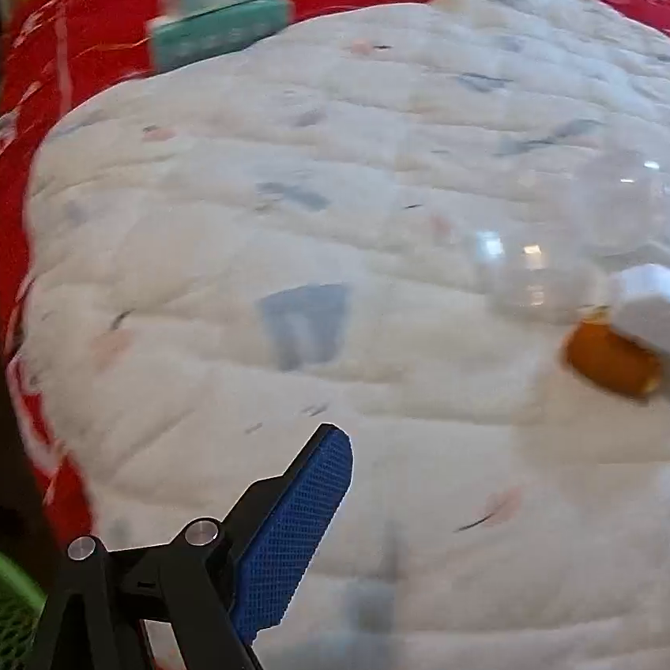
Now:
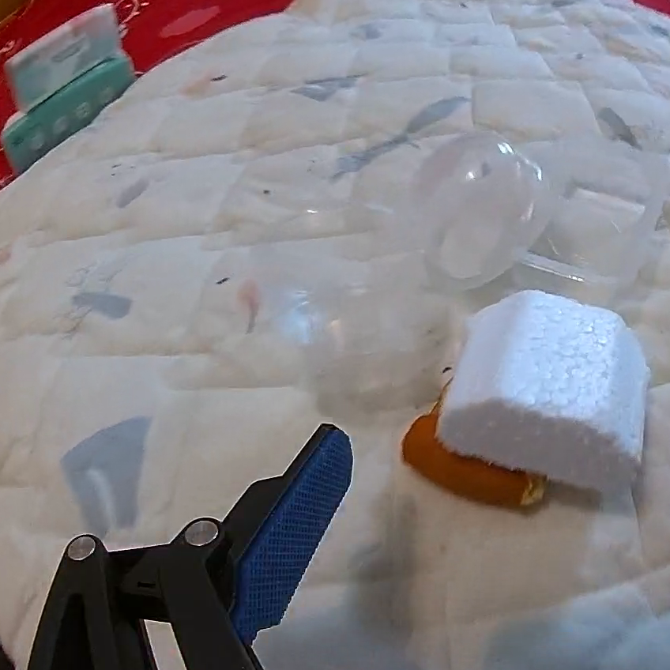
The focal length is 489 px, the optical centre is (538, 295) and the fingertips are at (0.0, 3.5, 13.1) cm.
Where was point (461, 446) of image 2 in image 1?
[630, 329]
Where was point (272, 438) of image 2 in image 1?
[459, 323]
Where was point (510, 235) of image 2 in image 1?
[643, 226]
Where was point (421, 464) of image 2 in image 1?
[576, 357]
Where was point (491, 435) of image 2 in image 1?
[656, 322]
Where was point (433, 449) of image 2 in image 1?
[594, 342]
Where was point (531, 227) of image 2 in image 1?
[657, 225]
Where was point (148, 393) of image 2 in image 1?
[346, 269]
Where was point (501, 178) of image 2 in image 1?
[642, 187]
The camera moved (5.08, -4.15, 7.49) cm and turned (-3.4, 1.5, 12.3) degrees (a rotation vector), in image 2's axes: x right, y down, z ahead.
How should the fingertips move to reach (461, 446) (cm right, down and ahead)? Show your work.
In image 1: (630, 329)
Lens distortion: small
Corrected for the turn = (630, 329) rotated by (3.4, -1.5, -12.3) degrees = (619, 281)
Disparity in y = 281 − 446 = -165 px
Pixels from centre = 281 − 295 = -14 px
Depth = (focal length × move down − pixels from centre × move ahead) / disparity = (489 × (-4.15) − (-14) × 7.49) / (-165) = (-2029.35 − (-104.86)) / (-165) = -1924.49 / (-165) = 11.7 cm
Right of the camera = (x − centre x) × depth / focal length = (461 − 538) × 11.7 / 489 = -1.8 cm
Down from the camera = (y − centre y) × depth / focal length = (446 − 295) × 11.7 / 489 = 3.6 cm
From the fingertips = (right, down, depth) − fingertips = (-1.8, 3.6, 11.7) − (0.0, 3.5, 13.1) = (-1.8, 0.1, -1.4) cm
Is that point where the fingertips would close? yes
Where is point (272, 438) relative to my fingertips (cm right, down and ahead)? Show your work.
In image 1: (459, 323)
Lens distortion: too large to triangulate
Depth by eye ≈ 14.2 cm
Right of the camera ≈ -9.0 cm
Down from the camera ≈ 4.8 cm
From the fingertips = (right, down, depth) − fingertips = (-9.0, 4.8, 14.2) − (0.0, 3.5, 13.1) = (-9.0, 1.3, 1.1) cm
Is that point where the fingertips would close? no
